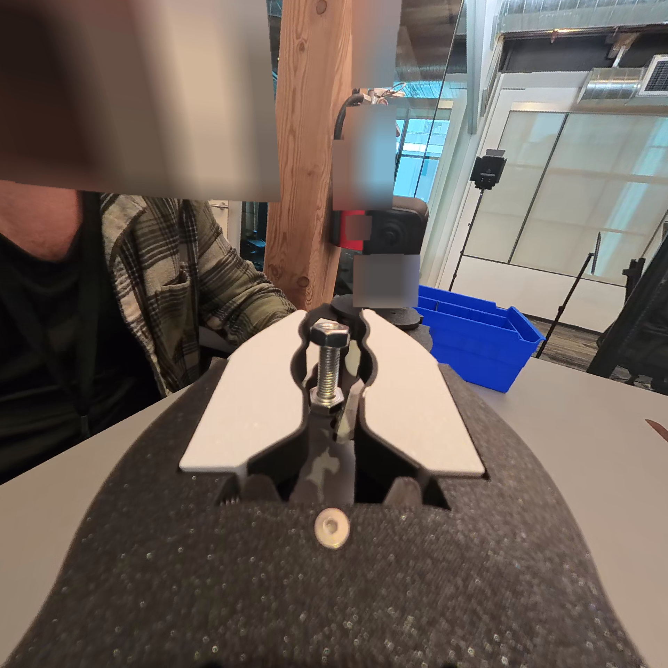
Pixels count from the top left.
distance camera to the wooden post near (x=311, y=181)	28.4 inches
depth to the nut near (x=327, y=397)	5.4 inches
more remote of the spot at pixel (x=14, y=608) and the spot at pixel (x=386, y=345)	The spot at pixel (x=14, y=608)
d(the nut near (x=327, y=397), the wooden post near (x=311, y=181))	28.5 inches
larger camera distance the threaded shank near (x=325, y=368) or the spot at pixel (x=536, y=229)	The spot at pixel (x=536, y=229)
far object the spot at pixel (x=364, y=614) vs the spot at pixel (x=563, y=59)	The spot at pixel (x=563, y=59)
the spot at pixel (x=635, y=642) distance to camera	6.8 inches
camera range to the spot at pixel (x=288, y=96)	27.0 inches
